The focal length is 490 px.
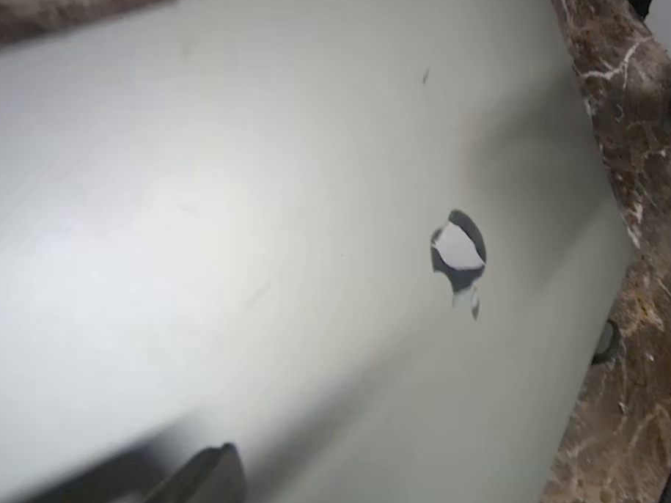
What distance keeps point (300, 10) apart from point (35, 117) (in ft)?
0.227

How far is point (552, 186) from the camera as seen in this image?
229mm

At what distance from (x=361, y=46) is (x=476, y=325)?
10.4cm

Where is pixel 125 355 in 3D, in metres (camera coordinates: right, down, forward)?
(-0.040, 0.019, 0.119)

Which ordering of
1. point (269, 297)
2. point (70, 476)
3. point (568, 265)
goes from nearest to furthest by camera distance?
point (70, 476), point (269, 297), point (568, 265)

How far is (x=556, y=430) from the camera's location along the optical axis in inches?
8.64

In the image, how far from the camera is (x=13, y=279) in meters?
0.110

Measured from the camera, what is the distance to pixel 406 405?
16.4 centimetres

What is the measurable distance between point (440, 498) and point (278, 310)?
8.6 cm

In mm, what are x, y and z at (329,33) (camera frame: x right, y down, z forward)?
(-1, -62, 150)

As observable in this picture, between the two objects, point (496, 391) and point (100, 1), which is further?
point (100, 1)

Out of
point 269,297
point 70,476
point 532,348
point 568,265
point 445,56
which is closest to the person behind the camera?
point 70,476

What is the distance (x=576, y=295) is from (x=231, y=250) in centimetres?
18.4

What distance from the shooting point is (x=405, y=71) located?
169 millimetres

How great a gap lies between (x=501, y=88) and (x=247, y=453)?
163 millimetres

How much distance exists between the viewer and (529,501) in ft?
0.663

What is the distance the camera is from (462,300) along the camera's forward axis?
182mm

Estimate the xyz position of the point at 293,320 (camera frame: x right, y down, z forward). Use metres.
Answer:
(-0.009, 0.016, 0.141)

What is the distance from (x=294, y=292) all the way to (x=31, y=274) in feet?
0.177

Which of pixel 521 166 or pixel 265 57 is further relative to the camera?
pixel 521 166

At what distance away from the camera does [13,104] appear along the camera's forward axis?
0.109m

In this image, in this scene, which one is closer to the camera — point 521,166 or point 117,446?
point 117,446

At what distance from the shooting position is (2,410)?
0.109m
